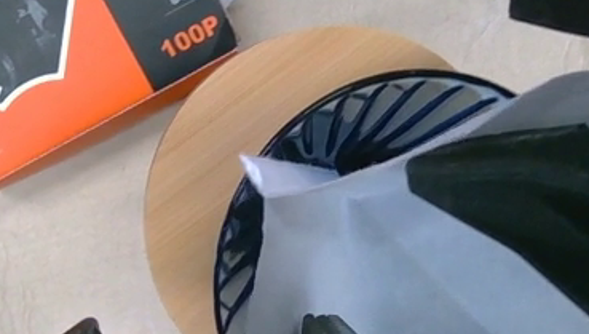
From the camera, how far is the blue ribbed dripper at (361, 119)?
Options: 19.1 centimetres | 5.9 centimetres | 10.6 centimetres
19.1 centimetres
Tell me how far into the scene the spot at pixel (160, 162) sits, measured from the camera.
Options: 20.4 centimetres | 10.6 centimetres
20.4 centimetres
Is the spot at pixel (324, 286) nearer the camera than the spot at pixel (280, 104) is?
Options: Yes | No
Yes
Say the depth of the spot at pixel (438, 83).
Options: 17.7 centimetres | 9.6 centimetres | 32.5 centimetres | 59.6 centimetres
17.7 centimetres
